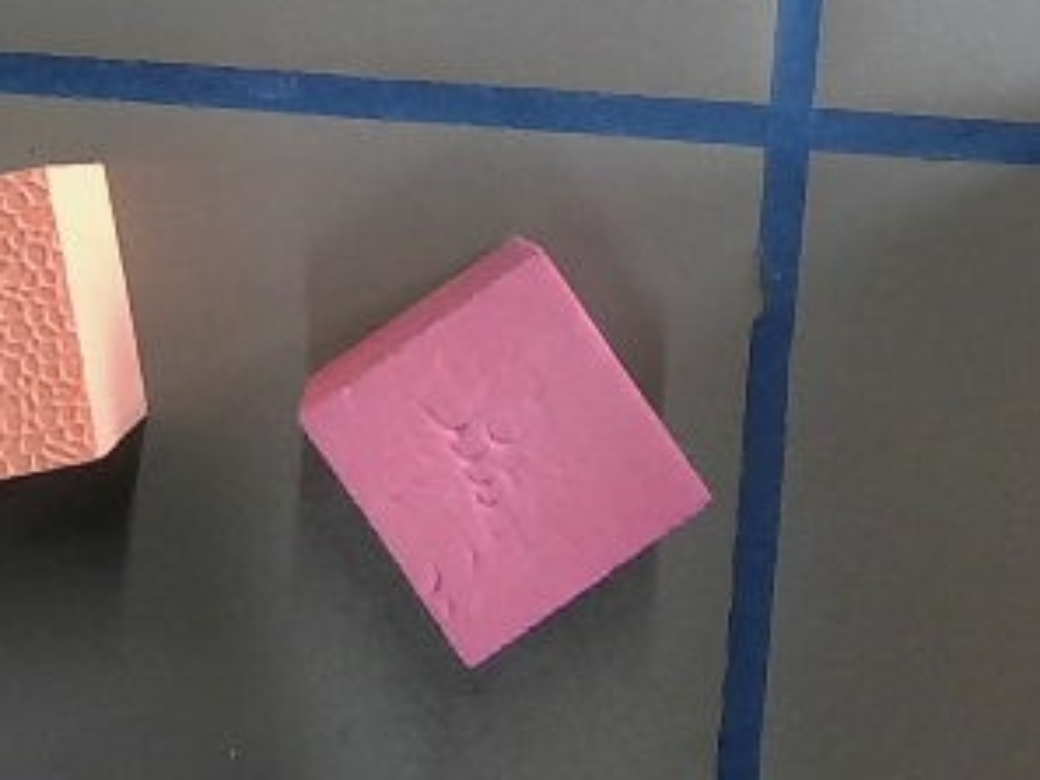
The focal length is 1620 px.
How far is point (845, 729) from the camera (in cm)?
38.0
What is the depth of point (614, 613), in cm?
38.1
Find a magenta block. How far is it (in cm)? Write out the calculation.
Pixel: (484, 431)
Edges: (378, 531), (618, 367)
Size in pixels = sqrt((618 - 378)^2 + (531 - 367)^2) = 291 px
Real size ≈ 5.8 cm
Depth = focal length * real size / size in pixels = 1620 * 5.8 / 291 = 32.3 cm
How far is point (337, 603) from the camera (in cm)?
38.2
